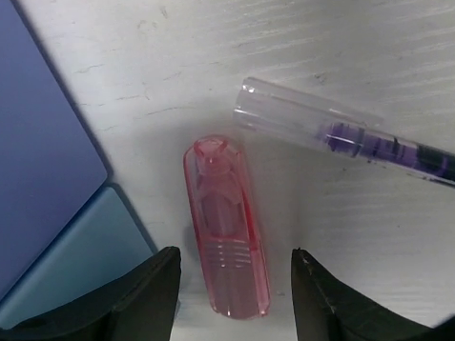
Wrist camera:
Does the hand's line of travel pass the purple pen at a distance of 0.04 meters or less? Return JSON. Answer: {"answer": false}
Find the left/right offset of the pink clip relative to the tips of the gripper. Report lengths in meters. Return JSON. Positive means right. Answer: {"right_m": -0.002}
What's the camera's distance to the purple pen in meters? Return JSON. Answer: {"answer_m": 0.115}
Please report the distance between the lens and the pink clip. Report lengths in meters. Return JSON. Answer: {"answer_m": 0.141}
